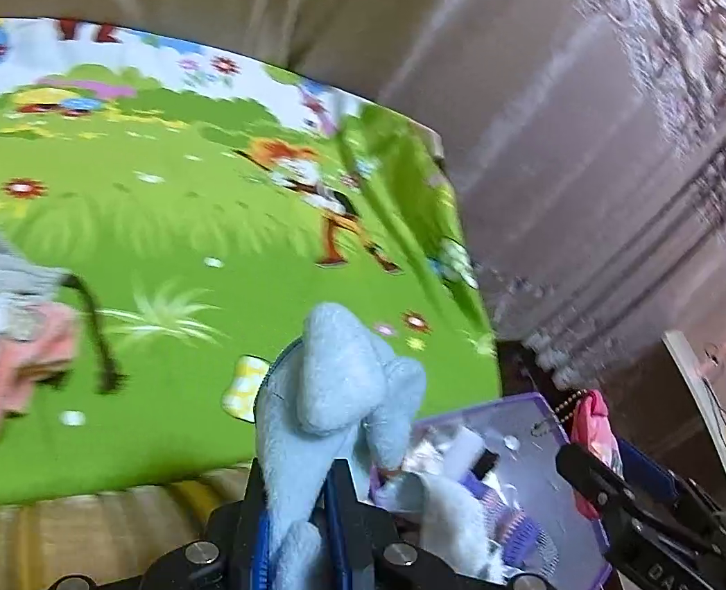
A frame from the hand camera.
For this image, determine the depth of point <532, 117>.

0.774 m

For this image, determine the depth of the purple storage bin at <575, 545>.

0.418 m

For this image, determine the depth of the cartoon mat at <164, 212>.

0.351 m

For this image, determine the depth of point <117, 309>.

0.258 m

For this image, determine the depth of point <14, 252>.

0.220 m

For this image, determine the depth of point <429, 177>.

0.549 m

